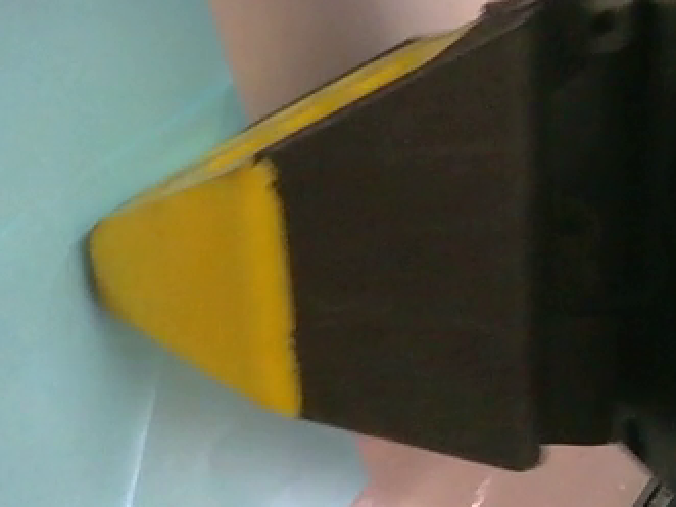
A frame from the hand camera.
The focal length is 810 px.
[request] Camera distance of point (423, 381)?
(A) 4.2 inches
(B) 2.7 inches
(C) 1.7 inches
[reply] (A) 4.2 inches
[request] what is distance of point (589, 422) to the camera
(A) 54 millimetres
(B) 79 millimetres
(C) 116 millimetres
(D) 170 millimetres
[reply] (C) 116 millimetres
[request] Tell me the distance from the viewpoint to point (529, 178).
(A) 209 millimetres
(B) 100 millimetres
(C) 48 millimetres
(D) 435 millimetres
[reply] (B) 100 millimetres
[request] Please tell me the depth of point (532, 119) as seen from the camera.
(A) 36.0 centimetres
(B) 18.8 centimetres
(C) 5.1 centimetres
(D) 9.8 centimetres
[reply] (D) 9.8 centimetres
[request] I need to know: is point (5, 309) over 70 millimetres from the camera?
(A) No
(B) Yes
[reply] (B) Yes
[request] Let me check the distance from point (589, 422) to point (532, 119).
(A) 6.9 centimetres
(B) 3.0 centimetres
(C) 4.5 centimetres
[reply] (C) 4.5 centimetres
